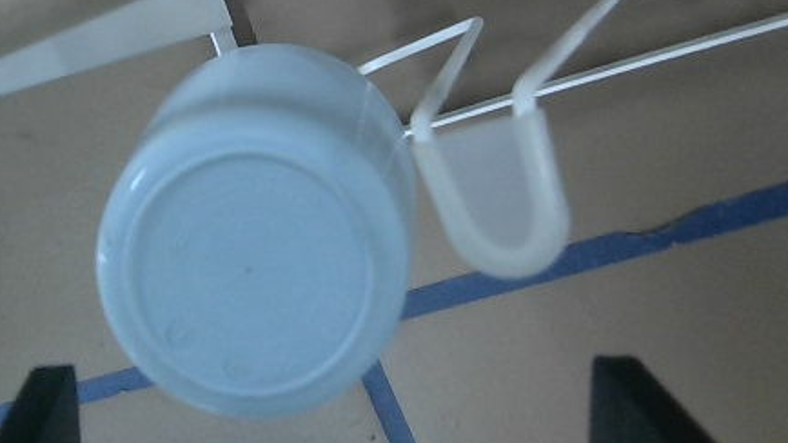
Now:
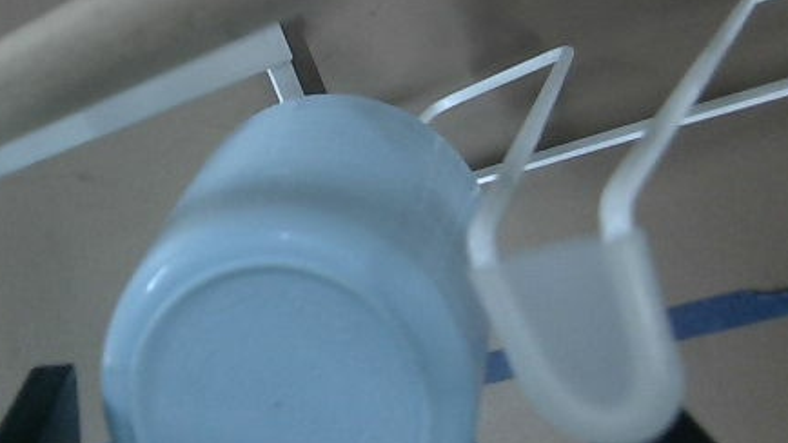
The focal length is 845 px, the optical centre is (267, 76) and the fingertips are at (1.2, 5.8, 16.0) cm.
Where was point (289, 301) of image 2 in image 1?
[258, 184]
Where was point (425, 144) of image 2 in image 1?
[360, 83]
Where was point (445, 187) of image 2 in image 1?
[378, 116]
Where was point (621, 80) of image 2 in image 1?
[520, 50]
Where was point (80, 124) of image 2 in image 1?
[55, 57]
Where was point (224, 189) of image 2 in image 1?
[197, 102]
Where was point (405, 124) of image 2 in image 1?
[342, 67]
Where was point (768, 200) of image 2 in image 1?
[640, 154]
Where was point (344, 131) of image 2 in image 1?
[291, 65]
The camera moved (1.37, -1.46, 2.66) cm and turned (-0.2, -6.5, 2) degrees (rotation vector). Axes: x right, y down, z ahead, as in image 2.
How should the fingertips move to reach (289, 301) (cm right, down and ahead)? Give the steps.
Same point in image 1: (258, 184)
Lens distortion: small
Without the rotation = (258, 184) rotated by (0.2, 6.5, -2) degrees = (358, 180)
Disparity in y = 180 - 301 = -121 px
Pixels from centre = 180 - 76 = 104 px
Depth = (focal length * move down - pixels from centre * move ahead) / disparity = (845 * (-1.46) - 104 * 2.66) / (-121) = (-1233.7 - 276.64) / (-121) = -1510.34 / (-121) = 12.5 cm
Right of the camera = (x - centre x) * depth / focal length = (289 - 267) * 12.5 / 845 = 0.3 cm
Down from the camera = (y - centre y) * depth / focal length = (301 - 76) * 12.5 / 845 = 3.3 cm
From the fingertips = (right, down, depth) - fingertips = (0.3, 3.3, 12.5) - (1.2, 5.8, 16.0) = (-0.9, -2.5, -3.5) cm
Would closing now pinch that exact spot? no
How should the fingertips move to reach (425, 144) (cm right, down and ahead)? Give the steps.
Same point in image 1: (360, 83)
Lens distortion: small
Without the rotation = (360, 83) rotated by (0.2, 6.5, -2) degrees = (459, 75)
Disparity in y = 75 - 144 = -69 px
Pixels from centre = 75 - 76 = -1 px
Depth = (focal length * move down - pixels from centre * move ahead) / disparity = (845 * (-1.46) - (-1) * 2.66) / (-69) = (-1233.7 - (-2.66)) / (-69) = -1231.04 / (-69) = 17.8 cm
Right of the camera = (x - centre x) * depth / focal length = (425 - 267) * 17.8 / 845 = 3.3 cm
Down from the camera = (y - centre y) * depth / focal length = (144 - 76) * 17.8 / 845 = 1.4 cm
From the fingertips = (right, down, depth) - fingertips = (3.3, 1.4, 17.8) - (1.2, 5.8, 16.0) = (2.1, -4.4, 1.8) cm
Would closing now pinch that exact spot? no
